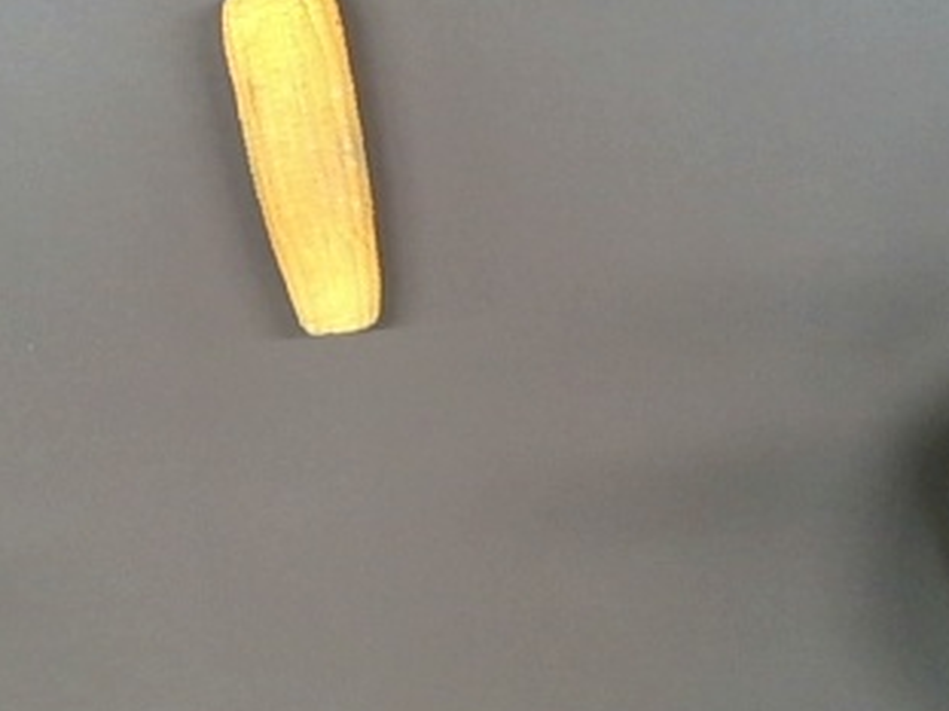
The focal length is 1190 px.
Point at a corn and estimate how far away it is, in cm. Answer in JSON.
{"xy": [279, 22], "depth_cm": 48.2}
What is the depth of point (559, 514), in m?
0.577
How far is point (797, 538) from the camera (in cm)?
57.8
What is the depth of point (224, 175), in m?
0.541
